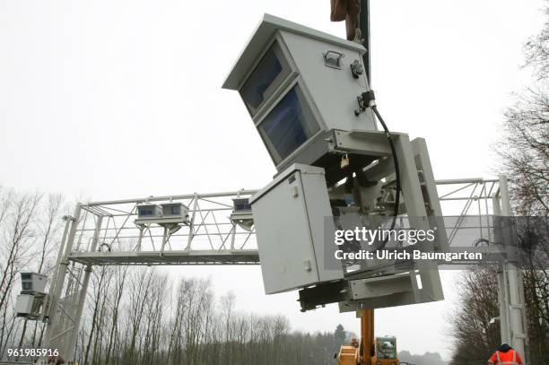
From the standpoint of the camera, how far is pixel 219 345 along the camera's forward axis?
135 feet

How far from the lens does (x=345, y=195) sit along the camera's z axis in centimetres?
423

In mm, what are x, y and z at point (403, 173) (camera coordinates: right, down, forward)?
(1074, -75, 3529)

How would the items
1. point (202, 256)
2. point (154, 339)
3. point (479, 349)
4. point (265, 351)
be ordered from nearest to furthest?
1. point (202, 256)
2. point (154, 339)
3. point (479, 349)
4. point (265, 351)

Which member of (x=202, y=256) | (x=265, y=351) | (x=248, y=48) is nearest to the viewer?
(x=248, y=48)

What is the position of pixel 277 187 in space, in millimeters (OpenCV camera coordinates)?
(28, 48, 3738)

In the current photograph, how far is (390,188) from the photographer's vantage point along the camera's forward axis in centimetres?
393

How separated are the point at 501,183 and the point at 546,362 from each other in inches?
694

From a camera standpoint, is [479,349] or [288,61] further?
[479,349]

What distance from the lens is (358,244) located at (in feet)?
12.8

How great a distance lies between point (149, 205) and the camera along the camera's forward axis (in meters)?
15.4

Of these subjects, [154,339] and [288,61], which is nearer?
[288,61]

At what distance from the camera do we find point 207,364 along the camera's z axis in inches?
1508

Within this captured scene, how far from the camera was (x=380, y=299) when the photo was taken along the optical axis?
3639mm

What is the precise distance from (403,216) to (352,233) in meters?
0.52

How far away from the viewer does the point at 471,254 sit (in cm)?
1044

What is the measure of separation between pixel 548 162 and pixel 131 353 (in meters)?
25.9

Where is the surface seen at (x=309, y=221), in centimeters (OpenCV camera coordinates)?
(27, 31, 334)

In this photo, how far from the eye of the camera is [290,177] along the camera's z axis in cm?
354

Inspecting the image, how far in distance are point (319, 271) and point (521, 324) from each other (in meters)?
9.50

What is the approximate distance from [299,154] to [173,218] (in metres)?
11.8

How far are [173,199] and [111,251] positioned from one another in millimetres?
3059

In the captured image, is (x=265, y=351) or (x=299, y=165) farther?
(x=265, y=351)
